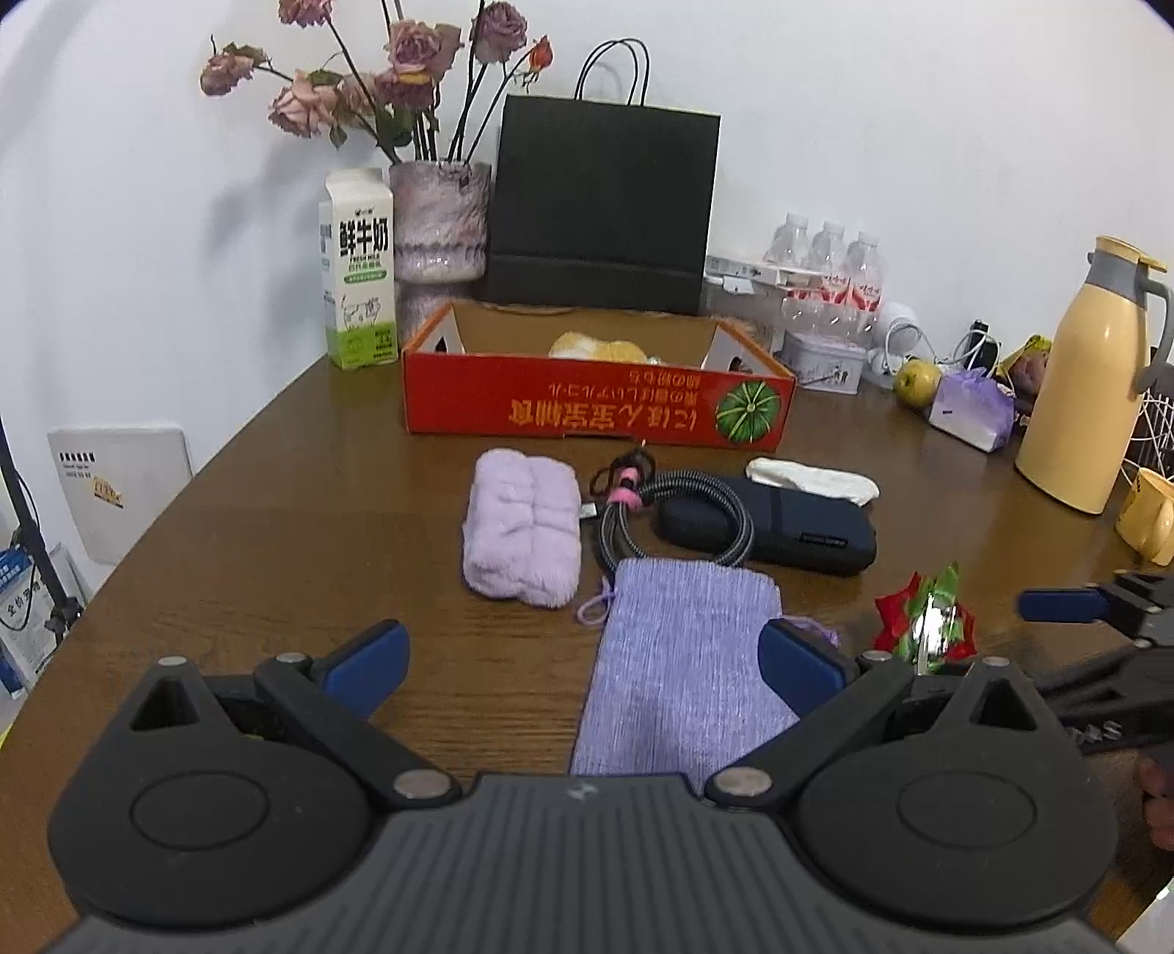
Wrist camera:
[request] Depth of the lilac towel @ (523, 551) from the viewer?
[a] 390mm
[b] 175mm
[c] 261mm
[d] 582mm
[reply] c
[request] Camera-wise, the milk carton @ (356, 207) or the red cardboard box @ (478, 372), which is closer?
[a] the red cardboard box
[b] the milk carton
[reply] a
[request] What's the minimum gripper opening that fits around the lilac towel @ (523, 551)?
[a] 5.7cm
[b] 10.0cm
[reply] a
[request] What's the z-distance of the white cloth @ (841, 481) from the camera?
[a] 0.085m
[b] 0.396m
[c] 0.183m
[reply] b
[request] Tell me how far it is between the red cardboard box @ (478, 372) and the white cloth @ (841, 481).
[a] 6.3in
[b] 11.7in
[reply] b
